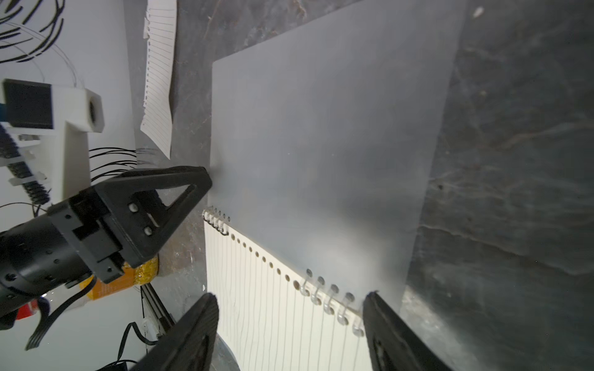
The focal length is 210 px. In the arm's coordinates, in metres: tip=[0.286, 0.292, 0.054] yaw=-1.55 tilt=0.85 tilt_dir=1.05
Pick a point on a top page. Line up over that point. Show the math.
Top page: pixel (273, 315)
Spot straight below the gripper: (343, 269)
Error right in the picture ≈ -0.064 m
Error up in the picture ≈ -0.058 m
Picture right, in the arm's axes = (cos(yaw), sin(yaw)) = (cos(-1.55), sin(-1.55)) = (0.021, -1.000)
Picture up, in the arm's axes = (-sin(yaw), cos(yaw)) = (1.000, 0.021)
Move = error right * picture right + error up * picture up = -0.064 * (0.021, -1.000) + (-0.058) * (1.000, 0.021) = (-0.059, 0.063) m
New position = tip + move = (0.286, 0.292) + (-0.059, 0.063) = (0.227, 0.355) m
Length of the move = sqrt((-0.059)^2 + 0.063^2) = 0.086 m
Already lined up (within 0.02 m)? 0.086 >= 0.02, so no
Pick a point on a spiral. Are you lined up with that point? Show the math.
Spiral: pixel (329, 307)
Spot straight below the gripper: (343, 269)
Error right in the picture ≈ -0.008 m
Error up in the picture ≈ -0.025 m
Picture right, in the arm's axes = (cos(yaw), sin(yaw)) = (cos(-1.55), sin(-1.55)) = (0.021, -1.000)
Picture up, in the arm's axes = (-sin(yaw), cos(yaw)) = (1.000, 0.021)
Move = error right * picture right + error up * picture up = -0.008 * (0.021, -1.000) + (-0.025) * (1.000, 0.021) = (-0.025, 0.007) m
New position = tip + move = (0.286, 0.292) + (-0.025, 0.007) = (0.261, 0.299) m
Length of the move = sqrt((-0.025)^2 + 0.007^2) = 0.026 m
Lined up (within 0.02 m)? 0.026 >= 0.02, so no
